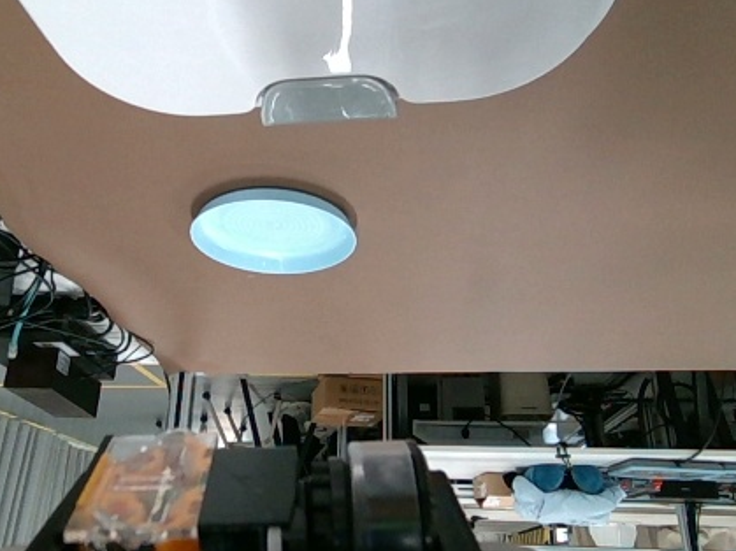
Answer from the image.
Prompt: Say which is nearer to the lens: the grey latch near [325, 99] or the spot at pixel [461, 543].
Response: The spot at pixel [461, 543]

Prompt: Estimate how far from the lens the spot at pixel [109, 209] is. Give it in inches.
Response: 28.8 in

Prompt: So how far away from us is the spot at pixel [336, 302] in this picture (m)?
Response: 0.990 m

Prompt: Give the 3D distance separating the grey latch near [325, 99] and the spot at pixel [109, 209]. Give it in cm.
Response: 49.7 cm

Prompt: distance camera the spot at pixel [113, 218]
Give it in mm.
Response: 753 mm

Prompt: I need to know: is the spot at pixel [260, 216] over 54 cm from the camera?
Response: Yep

